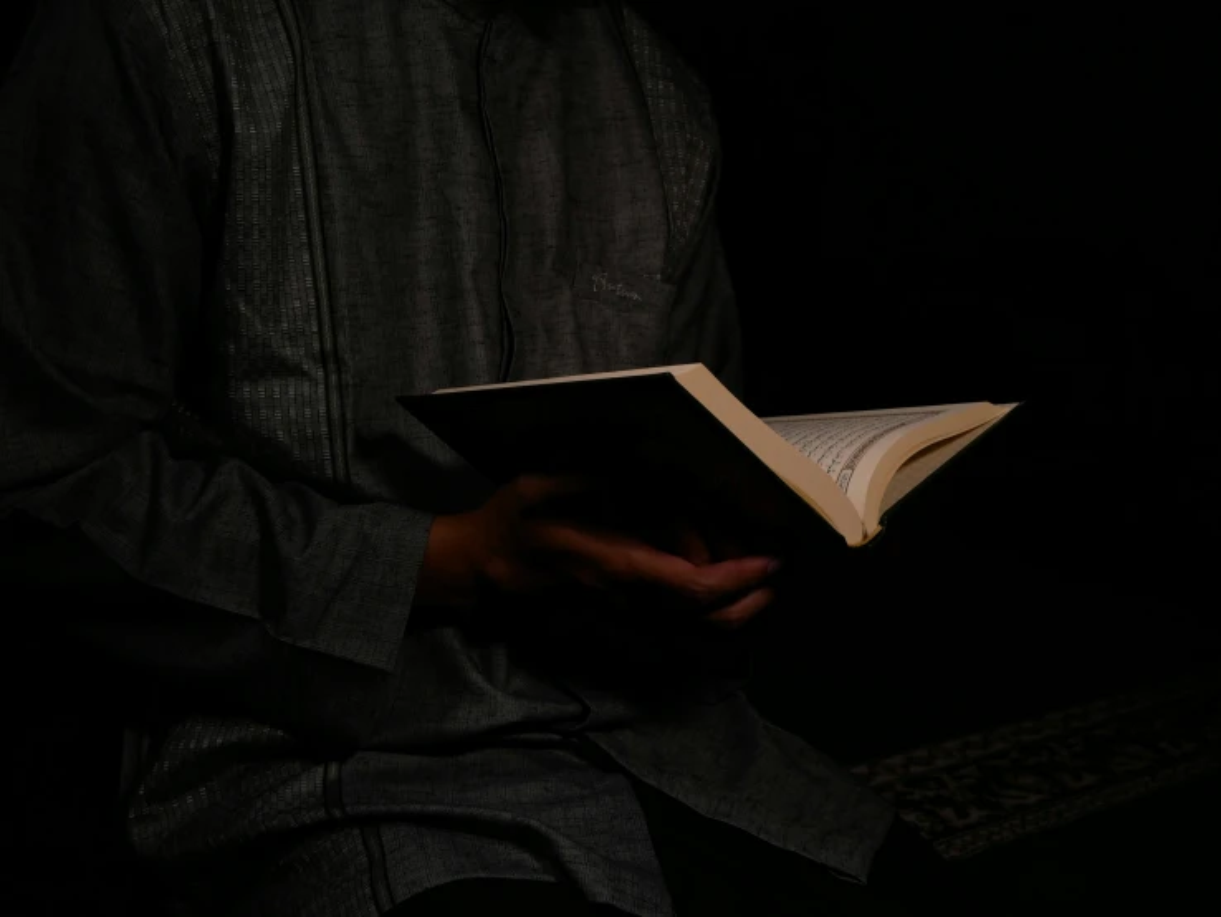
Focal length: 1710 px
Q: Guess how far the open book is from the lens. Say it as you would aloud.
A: eighty centimetres
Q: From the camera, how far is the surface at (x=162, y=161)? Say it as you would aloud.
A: ninety-six centimetres
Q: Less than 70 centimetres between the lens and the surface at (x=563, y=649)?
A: no
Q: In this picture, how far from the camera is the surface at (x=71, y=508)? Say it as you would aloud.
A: ninety-two centimetres
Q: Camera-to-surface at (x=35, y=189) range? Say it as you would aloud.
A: ninety-three centimetres
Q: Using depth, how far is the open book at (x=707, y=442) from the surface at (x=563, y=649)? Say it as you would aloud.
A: twenty-eight centimetres
